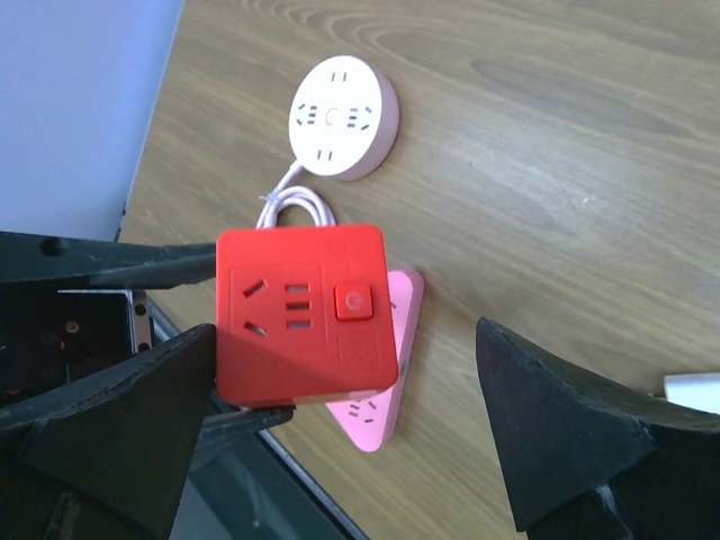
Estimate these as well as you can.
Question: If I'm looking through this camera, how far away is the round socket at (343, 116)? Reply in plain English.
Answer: From the lens, the round socket at (343, 116) is about 368 mm away.

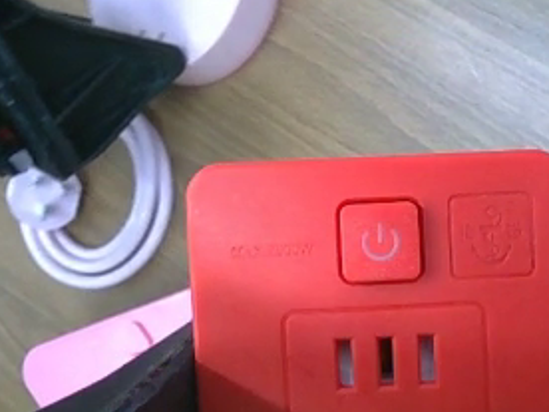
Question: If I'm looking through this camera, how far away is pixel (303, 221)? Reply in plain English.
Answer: From the lens, pixel (303, 221) is about 121 mm away.

